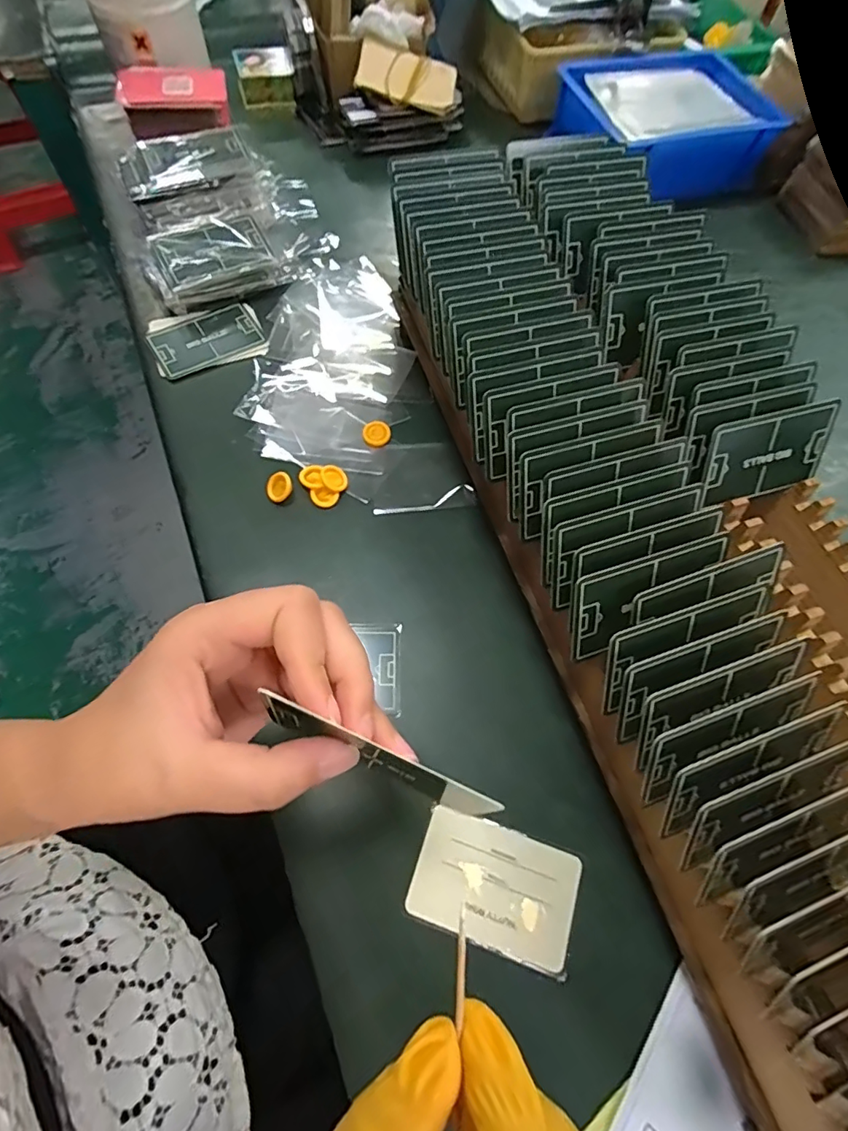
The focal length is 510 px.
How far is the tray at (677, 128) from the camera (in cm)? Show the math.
Endpoints: (551, 122), (790, 122)
Actual size ≈ 24.7 cm
Size in the image = 790 − 551 = 239 px
Depth = focal length × actual size / size in the image = 510 × 24.7 / 239 = 52.7 cm
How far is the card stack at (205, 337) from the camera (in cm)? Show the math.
Endpoints: (152, 355), (260, 322)
Actual size ≈ 9.1 cm
Size in the image = √((260 − 152)² + (355 − 322)²) = 113 px
Depth = focal length × actual size / size in the image = 510 × 9.1 / 113 = 41.1 cm
